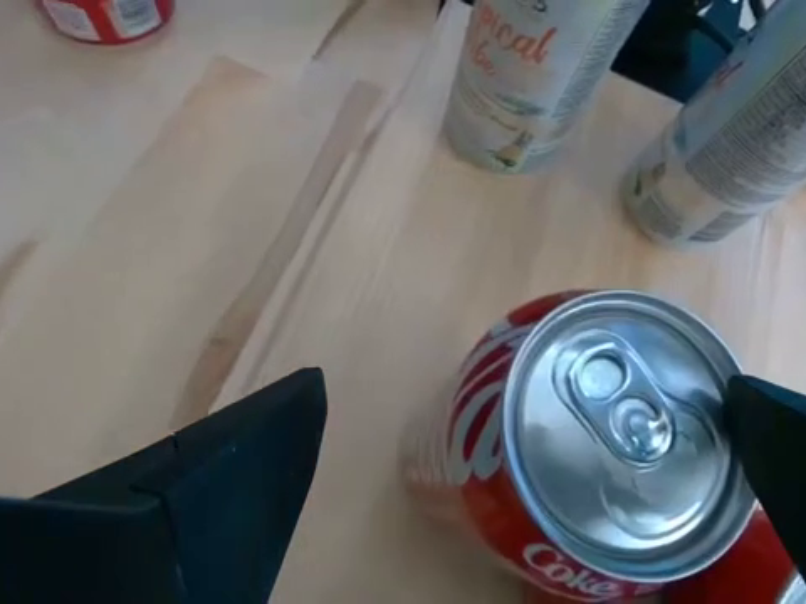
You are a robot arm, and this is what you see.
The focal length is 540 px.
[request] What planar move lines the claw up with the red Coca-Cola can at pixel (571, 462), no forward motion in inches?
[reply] Right by 0.2 in and down by 0.3 in
